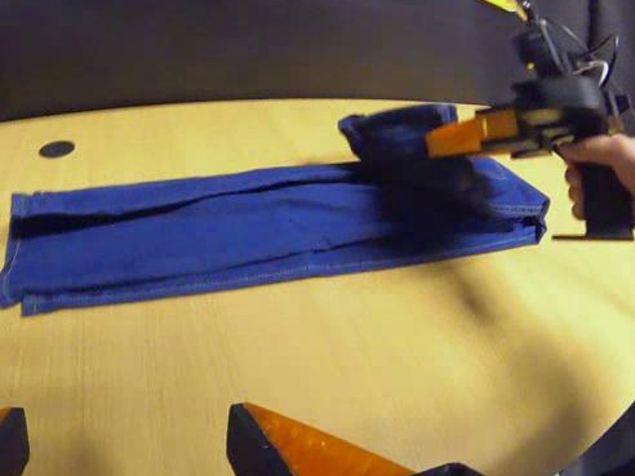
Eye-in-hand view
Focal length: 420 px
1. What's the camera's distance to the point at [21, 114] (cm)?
Around 49.9 centimeters.
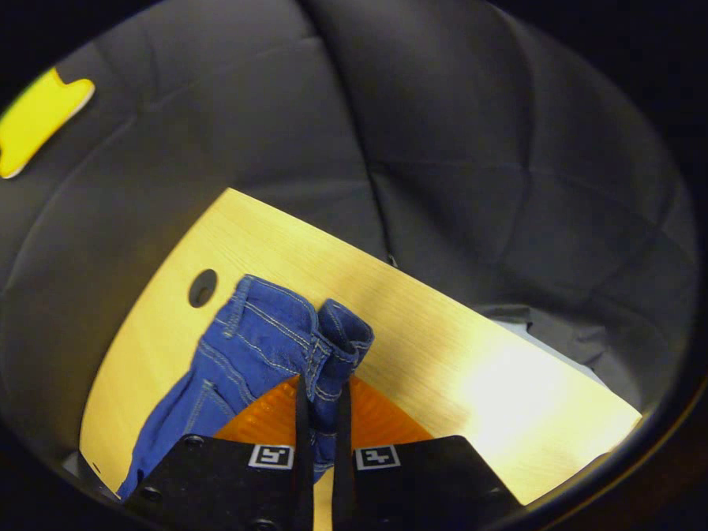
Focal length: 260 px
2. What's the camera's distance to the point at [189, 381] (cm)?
Around 18.9 centimeters.
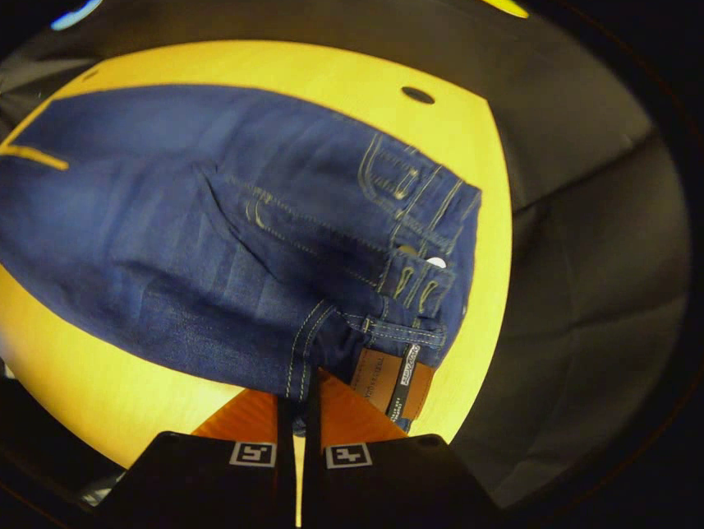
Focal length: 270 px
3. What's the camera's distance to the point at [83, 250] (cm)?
Around 13.1 centimeters.
